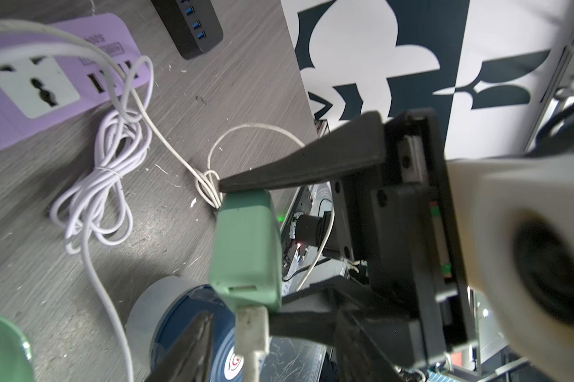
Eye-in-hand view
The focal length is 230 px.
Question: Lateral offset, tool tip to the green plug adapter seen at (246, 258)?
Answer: Left: 0.3 inches.

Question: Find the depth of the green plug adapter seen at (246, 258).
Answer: ~3.2 inches.

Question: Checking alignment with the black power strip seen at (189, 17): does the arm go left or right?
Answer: Left.

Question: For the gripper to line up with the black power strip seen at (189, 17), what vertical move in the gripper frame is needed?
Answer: Up: 5.3 inches.

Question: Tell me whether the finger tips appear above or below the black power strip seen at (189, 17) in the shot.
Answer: Below.

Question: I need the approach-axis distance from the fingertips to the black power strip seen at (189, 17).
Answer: ~8.7 inches.

